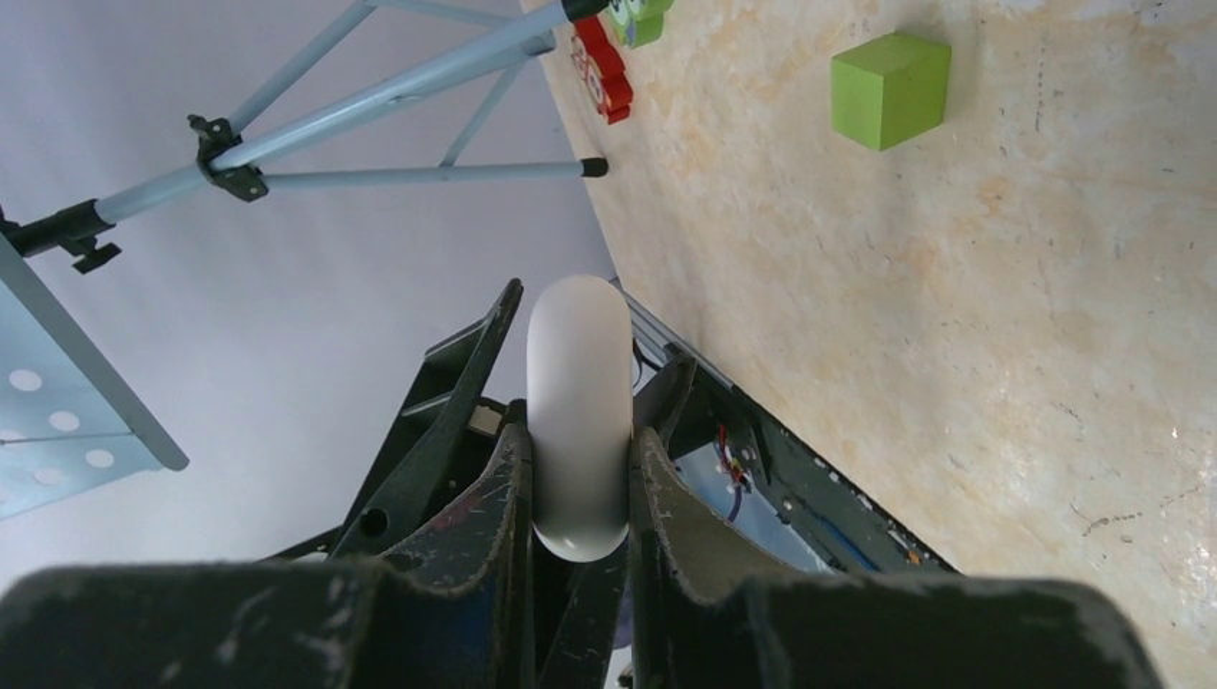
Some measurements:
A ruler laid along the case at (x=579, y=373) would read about 6.4 centimeters.
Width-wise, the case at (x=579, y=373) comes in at 2.3 centimeters.
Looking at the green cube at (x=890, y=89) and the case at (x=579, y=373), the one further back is the green cube.
